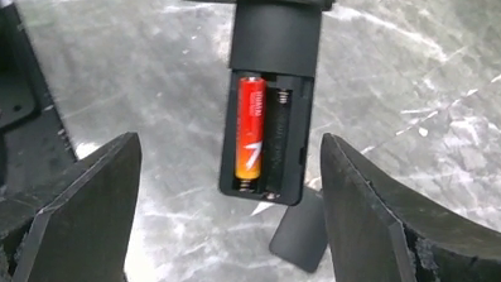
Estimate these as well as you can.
- Tell me how much farther the gripper must advance to line up with the red-orange battery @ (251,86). I need it in m. No need to be exact. Digits only.
= 0.05
